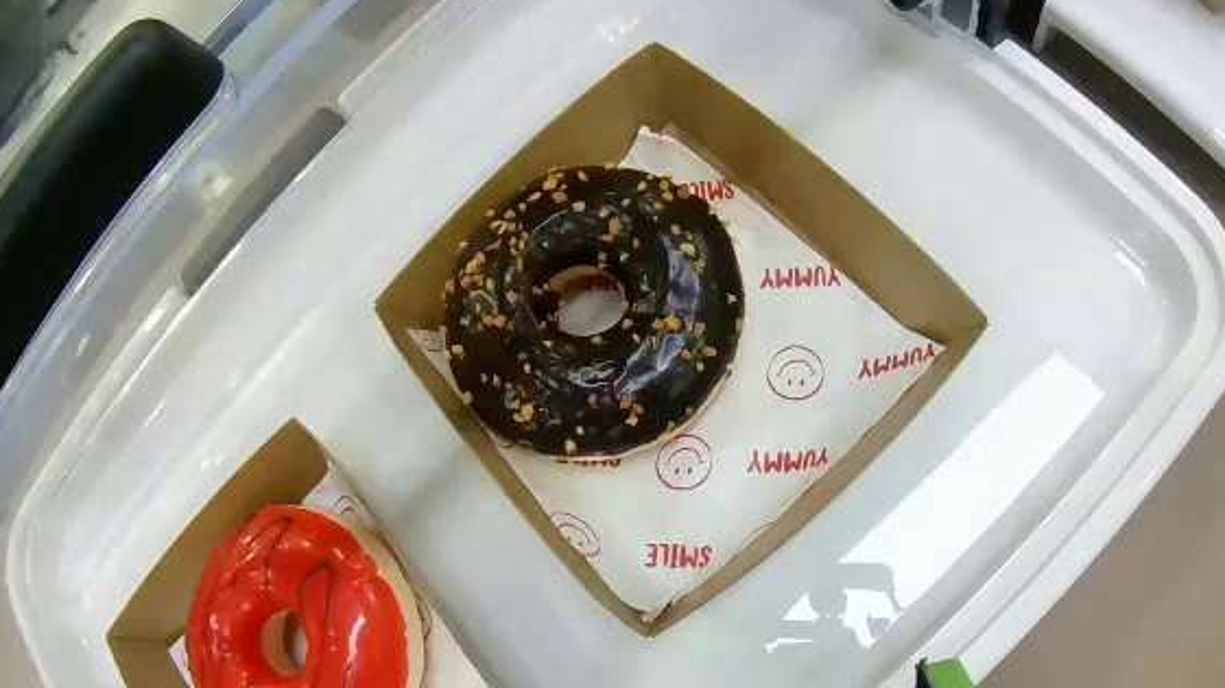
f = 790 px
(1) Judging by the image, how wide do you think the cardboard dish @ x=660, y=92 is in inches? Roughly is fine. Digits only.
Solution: 6
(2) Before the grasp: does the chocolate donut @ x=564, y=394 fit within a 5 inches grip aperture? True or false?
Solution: true
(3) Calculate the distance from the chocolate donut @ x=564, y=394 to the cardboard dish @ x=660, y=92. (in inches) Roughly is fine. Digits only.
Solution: 4
